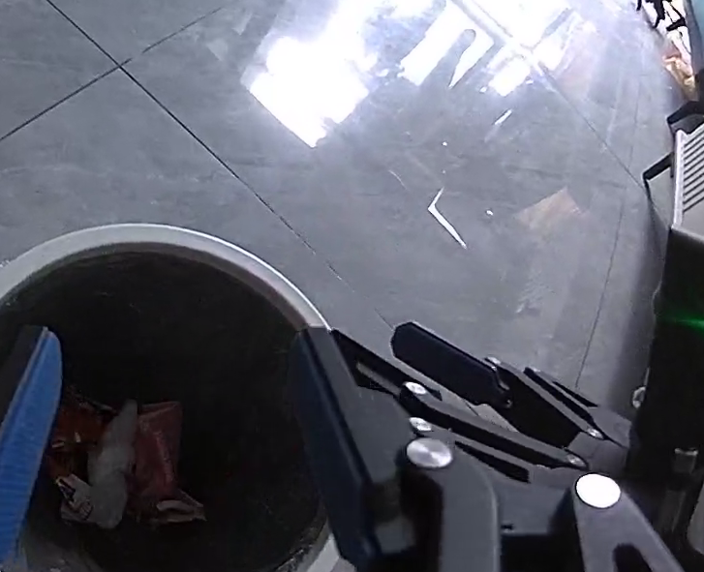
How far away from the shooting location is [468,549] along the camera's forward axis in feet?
0.253

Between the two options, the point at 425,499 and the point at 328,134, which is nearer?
the point at 425,499

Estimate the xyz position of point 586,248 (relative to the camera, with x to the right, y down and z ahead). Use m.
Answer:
(0.445, -0.053, 1.058)

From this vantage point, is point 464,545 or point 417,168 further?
point 417,168

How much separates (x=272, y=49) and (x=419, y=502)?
0.830 m

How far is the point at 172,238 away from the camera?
0.336 m

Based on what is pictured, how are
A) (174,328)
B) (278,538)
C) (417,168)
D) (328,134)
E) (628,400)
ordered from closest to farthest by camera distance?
(278,538) < (174,328) < (328,134) < (417,168) < (628,400)

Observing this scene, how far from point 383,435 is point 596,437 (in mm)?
144

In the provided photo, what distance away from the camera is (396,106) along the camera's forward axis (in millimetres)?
910

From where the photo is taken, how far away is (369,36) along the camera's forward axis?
953mm

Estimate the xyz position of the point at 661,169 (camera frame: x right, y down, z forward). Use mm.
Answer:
(764, -232, 1277)

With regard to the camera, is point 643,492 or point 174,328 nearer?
point 643,492

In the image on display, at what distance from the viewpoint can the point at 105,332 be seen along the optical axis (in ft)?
1.292

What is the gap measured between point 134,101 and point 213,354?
0.404 m

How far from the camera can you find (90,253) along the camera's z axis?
30.7cm

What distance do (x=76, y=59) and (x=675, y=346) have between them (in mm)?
712

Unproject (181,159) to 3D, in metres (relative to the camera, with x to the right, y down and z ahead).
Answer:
(-0.198, -0.148, 0.665)

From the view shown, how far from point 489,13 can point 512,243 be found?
62.1 centimetres

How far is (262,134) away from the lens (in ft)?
2.441

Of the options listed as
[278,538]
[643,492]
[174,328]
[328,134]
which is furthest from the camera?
[328,134]

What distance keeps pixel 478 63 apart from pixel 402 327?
0.972m

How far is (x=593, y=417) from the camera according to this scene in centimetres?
23.8

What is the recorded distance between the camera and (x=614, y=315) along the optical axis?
1.034 m
